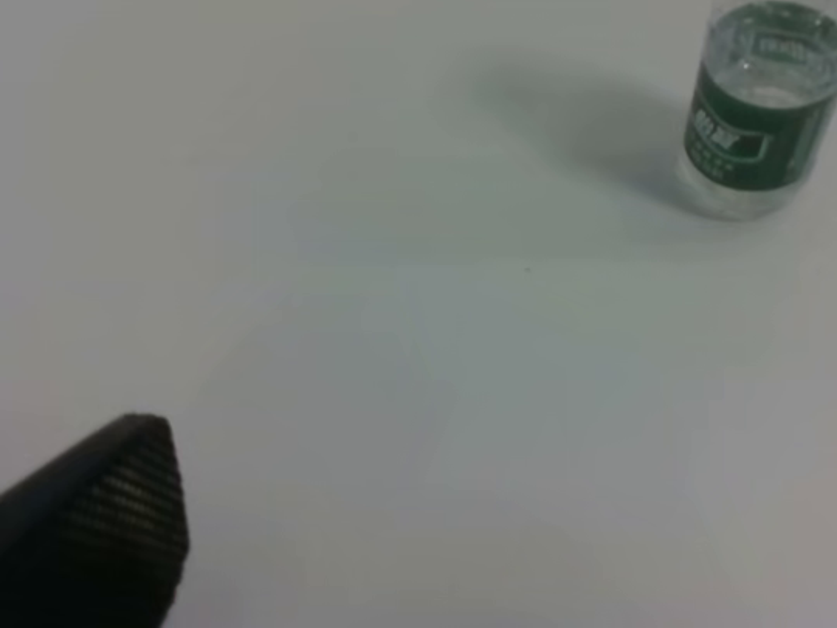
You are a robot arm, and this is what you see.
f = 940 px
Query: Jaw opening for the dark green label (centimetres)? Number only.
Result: 5.3
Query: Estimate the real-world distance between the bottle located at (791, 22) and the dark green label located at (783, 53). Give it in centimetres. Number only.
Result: 1.2
